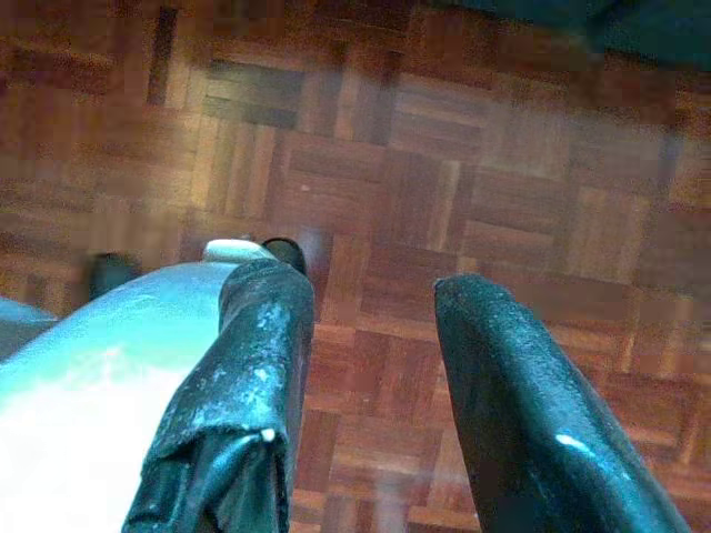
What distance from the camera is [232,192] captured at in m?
0.62

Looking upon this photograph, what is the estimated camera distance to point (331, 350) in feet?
2.16

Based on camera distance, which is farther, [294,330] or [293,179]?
[293,179]

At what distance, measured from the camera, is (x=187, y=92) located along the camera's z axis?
0.60m

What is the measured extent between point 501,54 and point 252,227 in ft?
1.38

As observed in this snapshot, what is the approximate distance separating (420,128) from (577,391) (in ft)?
1.97

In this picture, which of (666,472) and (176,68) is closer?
(176,68)

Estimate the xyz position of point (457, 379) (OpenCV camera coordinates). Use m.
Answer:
(0.021, 0.023, 0.087)

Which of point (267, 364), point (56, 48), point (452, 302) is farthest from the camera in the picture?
point (56, 48)

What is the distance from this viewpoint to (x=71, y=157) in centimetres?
60.7

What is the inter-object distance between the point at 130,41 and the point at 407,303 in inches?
20.51

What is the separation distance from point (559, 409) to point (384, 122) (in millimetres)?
599

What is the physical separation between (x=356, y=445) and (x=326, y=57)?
570mm

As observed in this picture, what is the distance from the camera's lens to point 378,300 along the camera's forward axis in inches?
25.60

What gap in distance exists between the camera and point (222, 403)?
0.177ft

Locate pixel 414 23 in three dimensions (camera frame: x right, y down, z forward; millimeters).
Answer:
(90, -322, 597)

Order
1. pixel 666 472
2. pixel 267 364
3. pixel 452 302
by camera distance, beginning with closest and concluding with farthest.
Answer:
pixel 267 364 → pixel 452 302 → pixel 666 472

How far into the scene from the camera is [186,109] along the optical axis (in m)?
0.60

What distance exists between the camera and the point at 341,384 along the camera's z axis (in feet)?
2.19

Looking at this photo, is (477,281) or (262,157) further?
(262,157)

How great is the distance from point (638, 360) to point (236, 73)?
0.73 m

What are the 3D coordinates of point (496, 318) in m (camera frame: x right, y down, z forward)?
(0.024, 0.009, 0.072)

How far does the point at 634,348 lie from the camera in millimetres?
678
